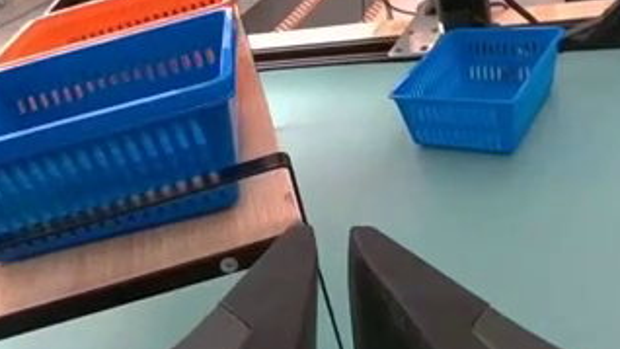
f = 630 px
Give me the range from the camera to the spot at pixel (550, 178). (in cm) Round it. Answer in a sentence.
The camera sees the spot at pixel (550, 178) at a depth of 49 centimetres.
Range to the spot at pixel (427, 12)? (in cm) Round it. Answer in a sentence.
In this image, the depth of the spot at pixel (427, 12) is roughly 78 centimetres.
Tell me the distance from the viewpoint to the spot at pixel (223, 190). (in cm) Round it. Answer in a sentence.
From the lens, the spot at pixel (223, 190) is about 26 centimetres away.
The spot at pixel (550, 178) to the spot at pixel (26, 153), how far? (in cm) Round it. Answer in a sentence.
As the crow flies, the spot at pixel (550, 178) to the spot at pixel (26, 153) is 39 centimetres.
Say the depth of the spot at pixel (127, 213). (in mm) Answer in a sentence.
The spot at pixel (127, 213) has a depth from the camera of 255 millimetres.
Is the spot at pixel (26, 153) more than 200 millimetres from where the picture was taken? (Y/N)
Y
